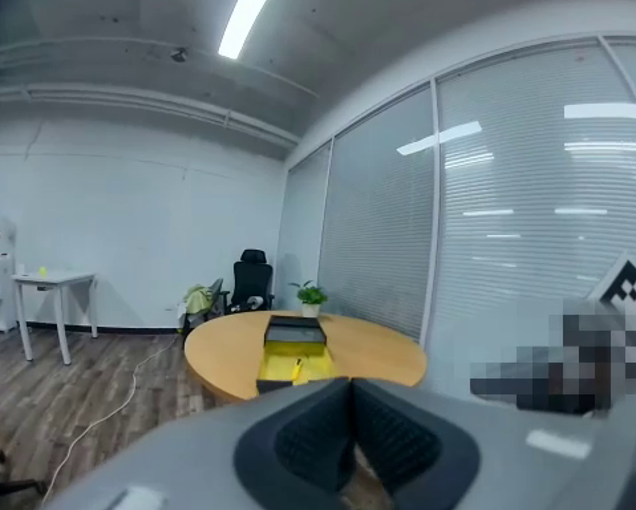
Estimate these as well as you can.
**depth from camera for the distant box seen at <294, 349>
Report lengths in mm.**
615 mm.

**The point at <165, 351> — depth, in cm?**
178 cm.

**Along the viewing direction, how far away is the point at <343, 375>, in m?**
0.51 m.

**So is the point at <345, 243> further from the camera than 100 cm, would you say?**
Yep.

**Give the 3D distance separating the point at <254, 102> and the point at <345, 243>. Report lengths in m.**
2.64 m.

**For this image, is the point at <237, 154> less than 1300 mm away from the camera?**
Nope.

